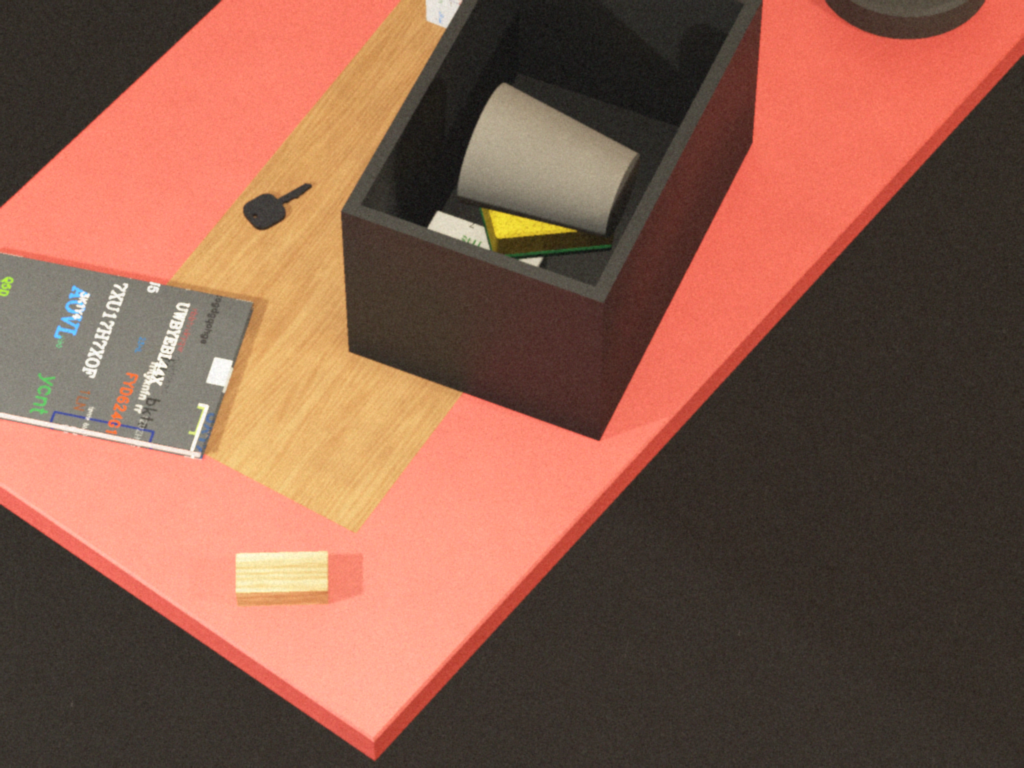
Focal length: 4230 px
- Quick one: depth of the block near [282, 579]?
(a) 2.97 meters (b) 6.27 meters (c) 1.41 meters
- (a)
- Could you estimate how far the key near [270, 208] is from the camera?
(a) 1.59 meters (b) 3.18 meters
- (b)
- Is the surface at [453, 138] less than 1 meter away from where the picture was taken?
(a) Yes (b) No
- (b)
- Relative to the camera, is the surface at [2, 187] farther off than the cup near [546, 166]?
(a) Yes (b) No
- (a)
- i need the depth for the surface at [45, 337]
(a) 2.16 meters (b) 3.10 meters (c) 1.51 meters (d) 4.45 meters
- (b)
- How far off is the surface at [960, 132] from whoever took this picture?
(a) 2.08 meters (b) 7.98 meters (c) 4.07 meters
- (c)
